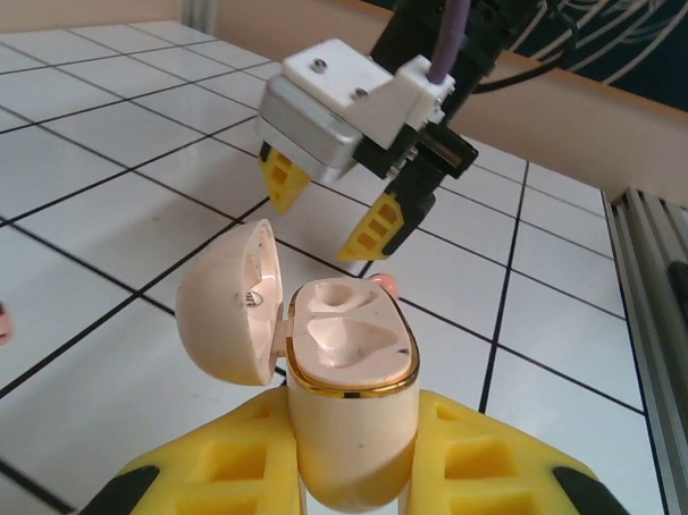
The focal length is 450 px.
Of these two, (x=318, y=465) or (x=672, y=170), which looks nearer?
(x=318, y=465)

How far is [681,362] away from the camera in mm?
337

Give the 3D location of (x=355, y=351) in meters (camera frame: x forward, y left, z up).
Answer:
(0.081, -0.002, -0.017)

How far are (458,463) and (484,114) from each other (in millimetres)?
666

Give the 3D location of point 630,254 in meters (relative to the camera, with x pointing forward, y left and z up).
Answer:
(0.482, -0.309, 0.003)

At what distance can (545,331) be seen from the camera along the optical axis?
320mm

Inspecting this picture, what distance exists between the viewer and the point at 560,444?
0.805 ft

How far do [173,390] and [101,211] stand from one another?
155 millimetres

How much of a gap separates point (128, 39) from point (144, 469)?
2.213ft

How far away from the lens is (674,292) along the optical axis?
16.34 inches

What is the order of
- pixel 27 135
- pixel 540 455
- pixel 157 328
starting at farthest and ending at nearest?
pixel 27 135, pixel 157 328, pixel 540 455

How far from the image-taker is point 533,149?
657mm

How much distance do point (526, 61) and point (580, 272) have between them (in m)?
0.355

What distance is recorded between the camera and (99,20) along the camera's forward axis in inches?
23.79

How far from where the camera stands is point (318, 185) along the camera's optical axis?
40.7cm

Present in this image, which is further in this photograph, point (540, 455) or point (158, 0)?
point (158, 0)

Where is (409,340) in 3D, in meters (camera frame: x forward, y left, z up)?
(0.077, -0.011, -0.014)

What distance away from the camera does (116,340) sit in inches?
8.88

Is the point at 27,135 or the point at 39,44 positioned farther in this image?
the point at 39,44

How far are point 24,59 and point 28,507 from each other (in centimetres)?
47.5

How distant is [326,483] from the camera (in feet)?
0.233

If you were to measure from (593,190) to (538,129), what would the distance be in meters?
0.121

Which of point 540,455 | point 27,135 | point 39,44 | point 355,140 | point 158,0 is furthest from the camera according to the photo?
point 158,0
